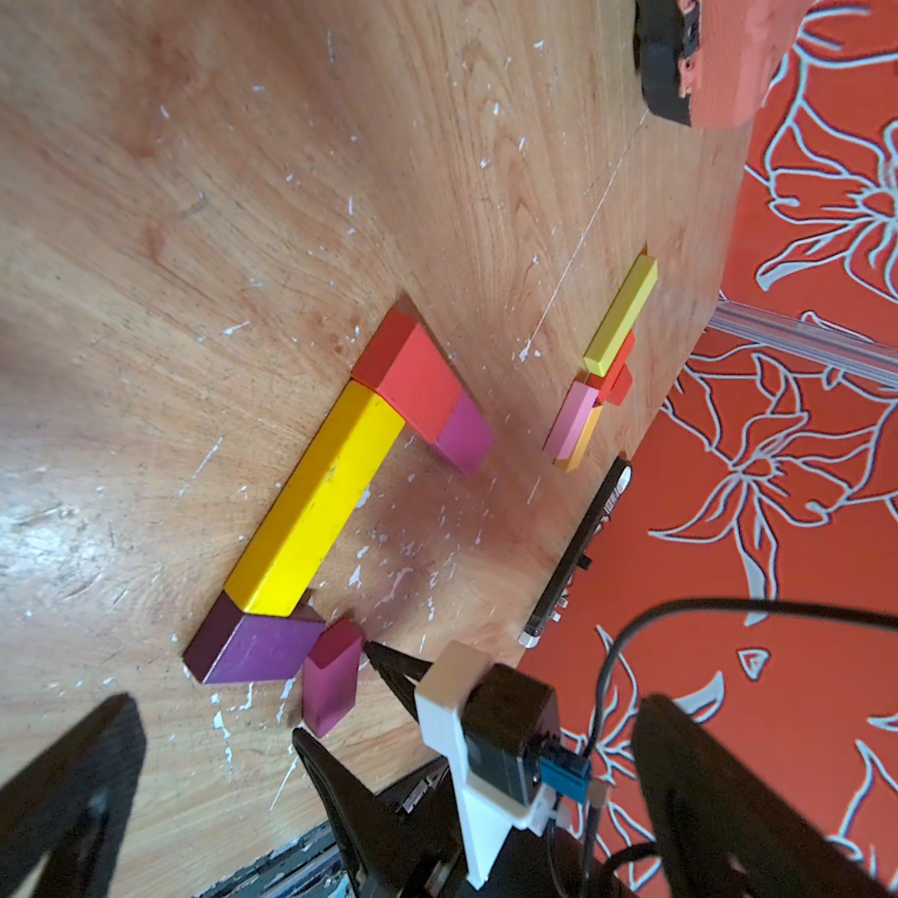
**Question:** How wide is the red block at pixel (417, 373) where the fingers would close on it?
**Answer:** Roughly 30 millimetres

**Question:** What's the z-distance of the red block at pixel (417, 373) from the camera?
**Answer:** Roughly 203 millimetres

